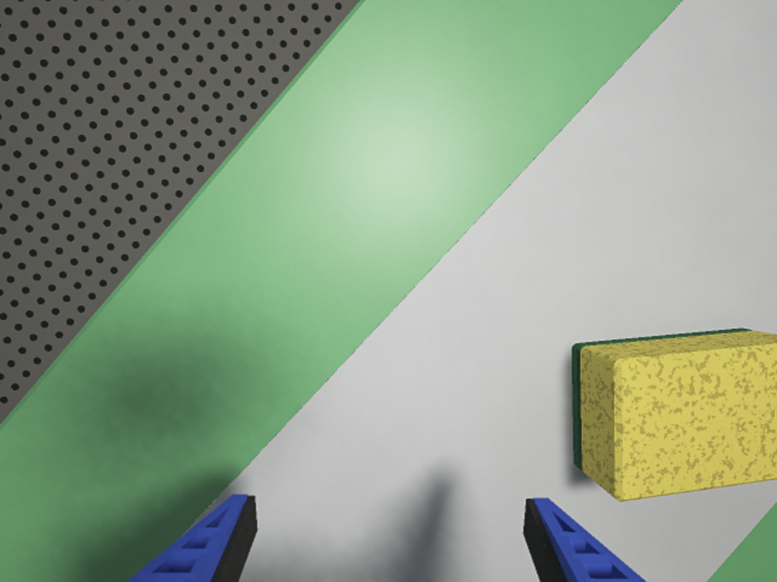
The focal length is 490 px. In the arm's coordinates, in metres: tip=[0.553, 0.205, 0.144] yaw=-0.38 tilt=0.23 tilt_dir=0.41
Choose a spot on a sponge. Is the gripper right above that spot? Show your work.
Sponge: pixel (675, 411)
Spot straight below the gripper: (368, 438)
Error right in the image ≈ 0.114 m
Error up in the image ≈ 0.017 m
Image right, in the arm's axes = (cos(yaw), sin(yaw)) = (cos(-0.38), sin(-0.38)) = (0.929, -0.371)
Image up, in the arm's axes = (-sin(yaw), cos(yaw)) = (0.371, 0.929)
Move = error right × image right + error up × image up = 0.114 × (0.929, -0.371) + 0.017 × (0.371, 0.929) = (0.112, -0.027) m
Target = tip + move = (0.553, 0.205) + (0.112, -0.027) = (0.665, 0.178) m
Distance to move = √(0.112² + (-0.027)²) = 0.115 m
Lined up (within 0.02 m)? 0.115 ≥ 0.02, so no
